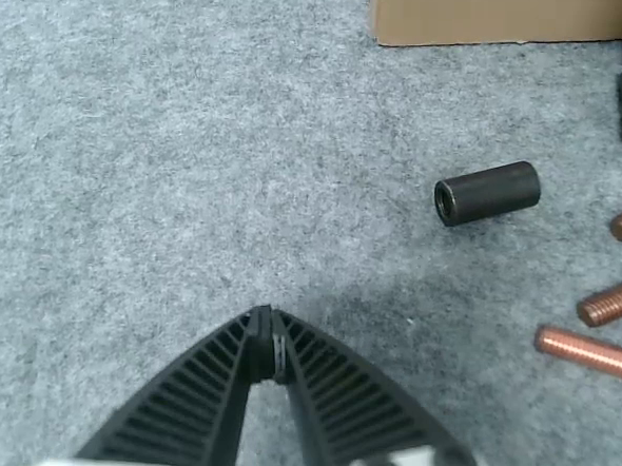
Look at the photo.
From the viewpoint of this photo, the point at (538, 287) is 17.5 centimetres away.
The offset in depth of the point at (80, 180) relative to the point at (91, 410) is 4.1 centimetres.
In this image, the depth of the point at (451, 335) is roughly 16.9 centimetres.
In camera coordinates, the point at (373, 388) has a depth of 9.3 centimetres.
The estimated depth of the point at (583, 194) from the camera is 19.0 centimetres.
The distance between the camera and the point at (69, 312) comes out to 18.0 centimetres.
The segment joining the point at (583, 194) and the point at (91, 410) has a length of 20.1 centimetres.
